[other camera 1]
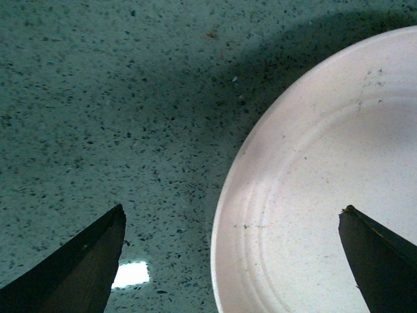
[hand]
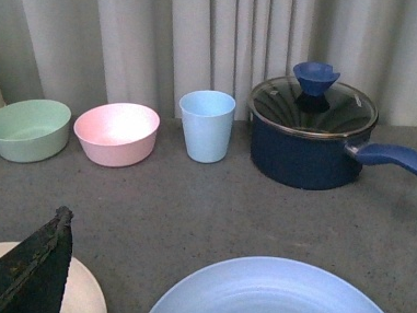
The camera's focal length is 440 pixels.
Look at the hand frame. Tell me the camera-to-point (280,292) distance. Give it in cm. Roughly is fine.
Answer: 42cm
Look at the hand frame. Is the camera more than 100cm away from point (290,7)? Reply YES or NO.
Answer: NO
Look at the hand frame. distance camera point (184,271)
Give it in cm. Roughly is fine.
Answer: 45cm
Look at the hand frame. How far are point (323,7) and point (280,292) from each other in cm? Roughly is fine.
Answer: 43cm
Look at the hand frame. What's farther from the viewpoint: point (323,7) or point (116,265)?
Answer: point (323,7)
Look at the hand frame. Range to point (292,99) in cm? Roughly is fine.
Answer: 58cm
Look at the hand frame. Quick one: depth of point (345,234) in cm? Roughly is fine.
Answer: 50cm
